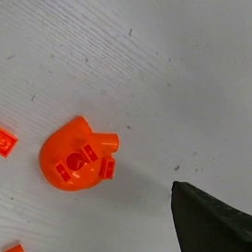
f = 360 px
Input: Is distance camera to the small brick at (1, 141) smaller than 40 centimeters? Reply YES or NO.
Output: YES.
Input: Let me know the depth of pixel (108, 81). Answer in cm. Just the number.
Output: 27.4
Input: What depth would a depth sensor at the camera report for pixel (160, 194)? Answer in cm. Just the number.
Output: 33.3
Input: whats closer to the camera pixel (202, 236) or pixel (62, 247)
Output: pixel (202, 236)
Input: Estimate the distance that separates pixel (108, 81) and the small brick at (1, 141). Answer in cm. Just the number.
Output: 9.2
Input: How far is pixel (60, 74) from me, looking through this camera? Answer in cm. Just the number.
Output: 25.2
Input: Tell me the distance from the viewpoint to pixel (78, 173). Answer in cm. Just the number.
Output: 25.6
